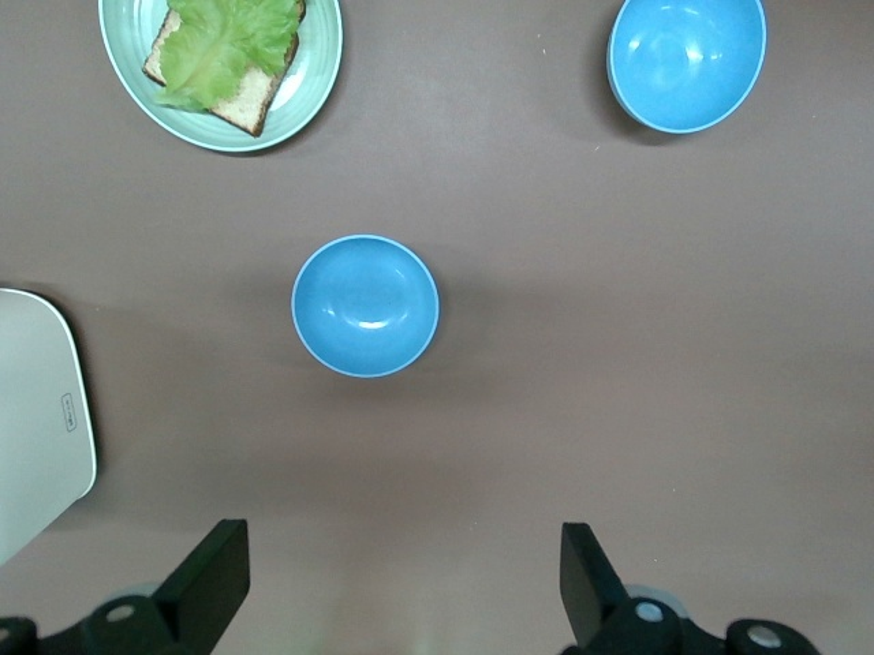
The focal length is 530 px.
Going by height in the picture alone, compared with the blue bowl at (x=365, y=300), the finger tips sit lower.
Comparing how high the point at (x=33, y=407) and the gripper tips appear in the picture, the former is higher.
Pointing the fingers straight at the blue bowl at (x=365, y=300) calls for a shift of 0.066 m left and 0.062 m up.
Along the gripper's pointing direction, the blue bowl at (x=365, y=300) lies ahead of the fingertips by 0.371 m.
